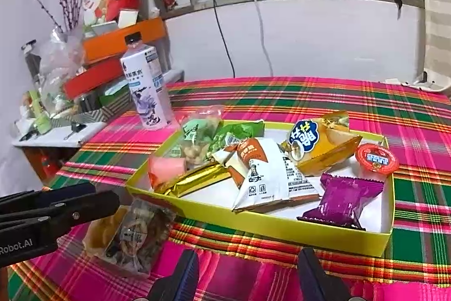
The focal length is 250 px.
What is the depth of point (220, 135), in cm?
29.4
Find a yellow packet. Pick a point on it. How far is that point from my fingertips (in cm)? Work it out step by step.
Where the fingertips would meet: at (248, 258), depth: about 12.9 cm
Yellow packet: at (319, 143), depth: about 23.8 cm
Forward = object depth - fingertip depth = 23.8 - 12.9 = 10.9 cm
Right of the fingertips: about 7.0 cm
Down from the fingertips: about -8.0 cm
Straight-line distance = sqrt(forward^2 + right^2 + down^2) = sqrt(10.9^2 + 7.0^2 + (-8.0)^2) = 15.2 cm
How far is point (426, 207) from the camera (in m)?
0.22
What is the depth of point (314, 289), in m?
0.09
